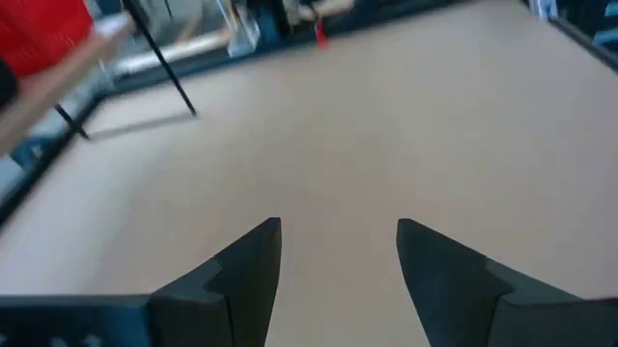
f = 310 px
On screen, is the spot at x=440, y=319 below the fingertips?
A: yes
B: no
A: yes
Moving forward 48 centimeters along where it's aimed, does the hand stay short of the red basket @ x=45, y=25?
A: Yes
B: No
B: No
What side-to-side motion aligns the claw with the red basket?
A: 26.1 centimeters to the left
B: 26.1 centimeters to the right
A: 26.1 centimeters to the left
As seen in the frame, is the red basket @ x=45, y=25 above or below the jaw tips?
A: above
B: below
A: above
